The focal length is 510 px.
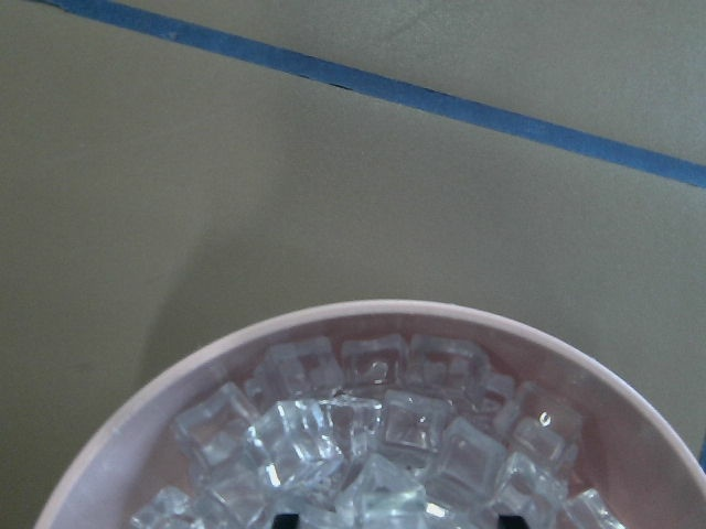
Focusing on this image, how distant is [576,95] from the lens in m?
0.24

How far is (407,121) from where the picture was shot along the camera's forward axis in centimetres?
23.3

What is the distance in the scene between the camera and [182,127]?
0.23 metres

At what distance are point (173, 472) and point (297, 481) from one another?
4.9 centimetres

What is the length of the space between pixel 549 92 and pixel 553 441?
15.4cm

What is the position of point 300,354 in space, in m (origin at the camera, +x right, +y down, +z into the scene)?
(-0.019, 0.033, 0.183)

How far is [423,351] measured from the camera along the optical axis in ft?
0.61

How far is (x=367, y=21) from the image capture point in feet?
0.76

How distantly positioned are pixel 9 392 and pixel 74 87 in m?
0.14

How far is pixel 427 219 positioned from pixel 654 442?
12.4 centimetres

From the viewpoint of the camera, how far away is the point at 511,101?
9.25 inches

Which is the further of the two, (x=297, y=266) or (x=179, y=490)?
(x=297, y=266)

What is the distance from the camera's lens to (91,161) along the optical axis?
226 millimetres

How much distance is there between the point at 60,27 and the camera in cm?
22.5

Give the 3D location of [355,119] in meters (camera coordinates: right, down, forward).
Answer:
(0.001, -0.065, 0.232)

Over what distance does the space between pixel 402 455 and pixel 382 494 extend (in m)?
0.01

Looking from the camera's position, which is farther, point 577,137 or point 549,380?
point 577,137

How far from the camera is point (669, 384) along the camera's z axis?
239mm

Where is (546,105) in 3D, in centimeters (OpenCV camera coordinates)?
(8.9, -7.3, 23.6)

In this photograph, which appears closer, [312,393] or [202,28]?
[312,393]

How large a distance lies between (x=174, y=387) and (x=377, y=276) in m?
0.11
